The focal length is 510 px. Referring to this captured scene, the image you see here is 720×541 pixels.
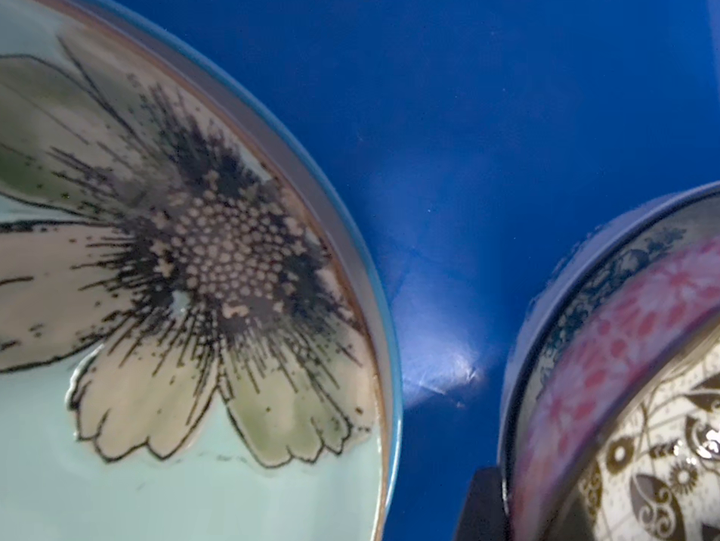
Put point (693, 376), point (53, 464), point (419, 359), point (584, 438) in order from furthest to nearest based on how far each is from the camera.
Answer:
point (419, 359) > point (53, 464) > point (693, 376) > point (584, 438)

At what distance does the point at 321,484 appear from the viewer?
0.451 ft

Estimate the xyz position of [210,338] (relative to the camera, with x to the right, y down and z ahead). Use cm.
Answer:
(-3.1, 1.3, 13.2)

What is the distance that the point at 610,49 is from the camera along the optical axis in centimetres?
14.2

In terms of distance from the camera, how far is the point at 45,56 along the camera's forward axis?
109 mm

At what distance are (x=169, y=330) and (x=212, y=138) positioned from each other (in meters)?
0.044

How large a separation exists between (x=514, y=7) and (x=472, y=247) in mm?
69

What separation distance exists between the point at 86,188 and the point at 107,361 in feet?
0.116

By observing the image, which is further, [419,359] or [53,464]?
[419,359]

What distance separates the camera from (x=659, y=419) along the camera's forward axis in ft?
0.377

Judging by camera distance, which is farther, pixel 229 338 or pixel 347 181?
pixel 347 181

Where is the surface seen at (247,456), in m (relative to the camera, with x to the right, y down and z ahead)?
(-0.024, 0.040, 0.140)

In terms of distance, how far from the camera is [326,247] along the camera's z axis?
115mm

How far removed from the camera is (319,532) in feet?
0.458

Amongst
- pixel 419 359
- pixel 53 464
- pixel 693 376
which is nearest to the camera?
pixel 693 376

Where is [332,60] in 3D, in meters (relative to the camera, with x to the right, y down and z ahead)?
(-0.007, -0.054, 0.144)

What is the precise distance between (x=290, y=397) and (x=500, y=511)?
65mm

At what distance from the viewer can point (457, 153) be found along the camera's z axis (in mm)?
150

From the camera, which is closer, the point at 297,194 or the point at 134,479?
the point at 297,194

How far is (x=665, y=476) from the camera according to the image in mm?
119

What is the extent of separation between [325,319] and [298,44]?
7.1 centimetres

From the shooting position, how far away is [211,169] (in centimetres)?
11.5

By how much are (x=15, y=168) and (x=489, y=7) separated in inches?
4.52
